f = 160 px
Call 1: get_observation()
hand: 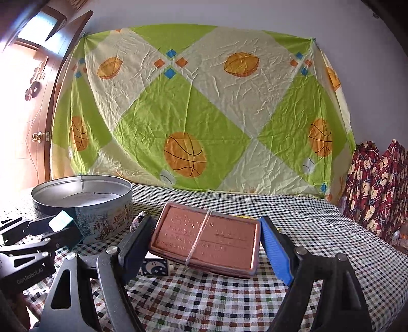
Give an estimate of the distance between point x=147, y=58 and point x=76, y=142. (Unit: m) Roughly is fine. ~0.48 metres
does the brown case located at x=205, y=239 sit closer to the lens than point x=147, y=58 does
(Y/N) Y
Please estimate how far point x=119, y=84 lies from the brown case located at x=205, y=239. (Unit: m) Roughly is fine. ~0.67 metres
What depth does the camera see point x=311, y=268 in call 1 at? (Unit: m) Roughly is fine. ~0.05 metres
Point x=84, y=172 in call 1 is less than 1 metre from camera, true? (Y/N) Y
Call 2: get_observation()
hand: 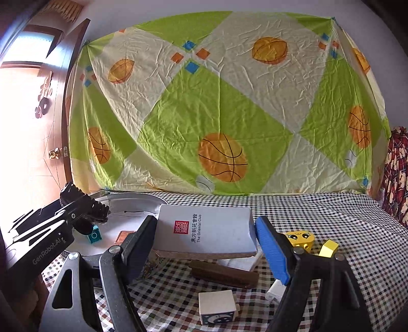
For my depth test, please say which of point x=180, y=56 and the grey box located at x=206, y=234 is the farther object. Point x=180, y=56
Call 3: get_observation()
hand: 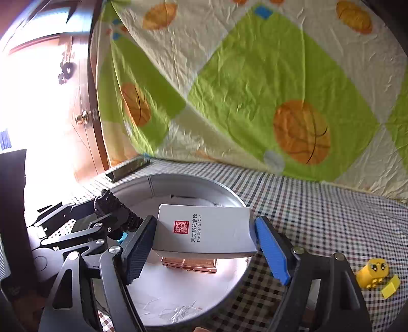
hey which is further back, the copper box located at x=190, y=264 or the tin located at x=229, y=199 The tin
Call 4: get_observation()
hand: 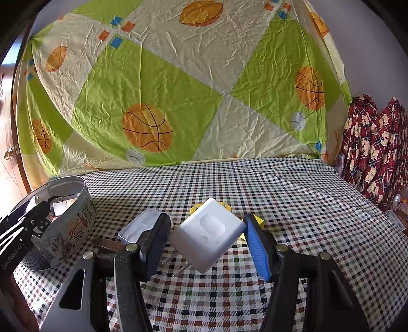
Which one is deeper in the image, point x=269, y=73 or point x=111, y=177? Point x=111, y=177
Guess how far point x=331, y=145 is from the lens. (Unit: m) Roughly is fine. ~0.46 metres
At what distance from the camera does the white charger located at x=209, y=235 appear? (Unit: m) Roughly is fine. ~0.10 metres
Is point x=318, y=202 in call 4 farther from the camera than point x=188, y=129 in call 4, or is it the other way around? Point x=188, y=129 in call 4
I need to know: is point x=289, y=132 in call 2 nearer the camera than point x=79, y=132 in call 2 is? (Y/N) Y
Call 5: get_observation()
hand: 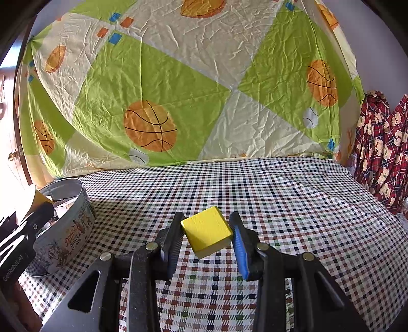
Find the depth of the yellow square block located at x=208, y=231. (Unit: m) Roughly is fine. ~0.10 metres
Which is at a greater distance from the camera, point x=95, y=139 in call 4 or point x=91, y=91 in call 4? Point x=95, y=139 in call 4
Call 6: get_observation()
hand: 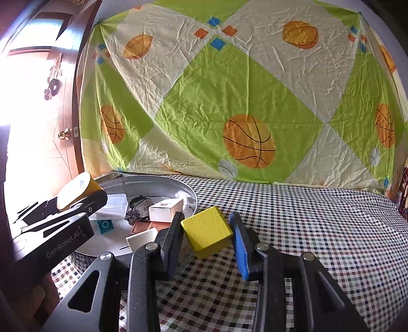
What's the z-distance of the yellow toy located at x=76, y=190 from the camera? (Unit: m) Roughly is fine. ~0.13 metres
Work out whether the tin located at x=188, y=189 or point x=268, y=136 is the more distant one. Point x=268, y=136
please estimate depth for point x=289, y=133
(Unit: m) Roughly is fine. ~0.39 metres
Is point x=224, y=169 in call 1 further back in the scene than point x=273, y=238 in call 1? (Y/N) Y
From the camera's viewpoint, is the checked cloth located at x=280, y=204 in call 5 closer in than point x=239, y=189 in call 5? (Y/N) Y
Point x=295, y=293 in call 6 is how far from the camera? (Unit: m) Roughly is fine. ~0.05 metres
